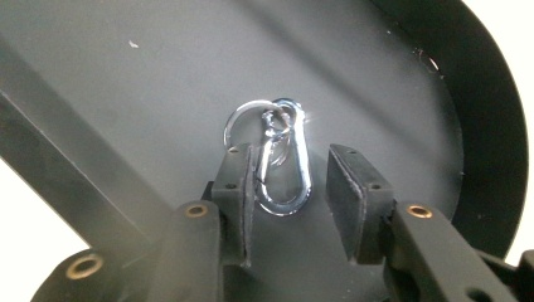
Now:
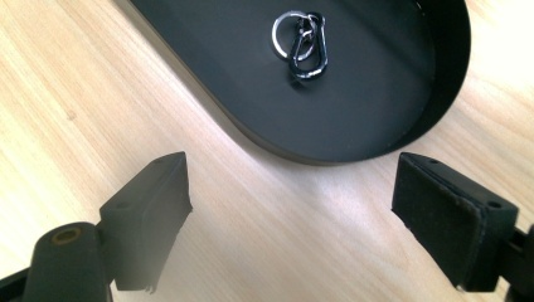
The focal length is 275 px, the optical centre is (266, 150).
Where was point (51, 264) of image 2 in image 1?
on the gripper
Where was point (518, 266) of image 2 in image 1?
on the gripper
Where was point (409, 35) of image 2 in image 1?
[424, 112]
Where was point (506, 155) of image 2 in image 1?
out of view
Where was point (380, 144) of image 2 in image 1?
hidden
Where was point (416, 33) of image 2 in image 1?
[432, 107]
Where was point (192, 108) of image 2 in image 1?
hidden
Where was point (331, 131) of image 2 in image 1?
[327, 272]
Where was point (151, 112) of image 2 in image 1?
hidden
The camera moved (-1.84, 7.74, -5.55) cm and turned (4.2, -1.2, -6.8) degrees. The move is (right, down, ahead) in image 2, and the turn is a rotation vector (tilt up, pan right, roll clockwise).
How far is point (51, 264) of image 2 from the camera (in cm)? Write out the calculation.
Same point in image 1: it moves with the camera, so can't triangulate
Estimated depth ≈ 5.3 cm
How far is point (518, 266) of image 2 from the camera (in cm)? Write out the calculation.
Same point in image 1: it moves with the camera, so can't triangulate
Estimated depth ≈ 6.1 cm
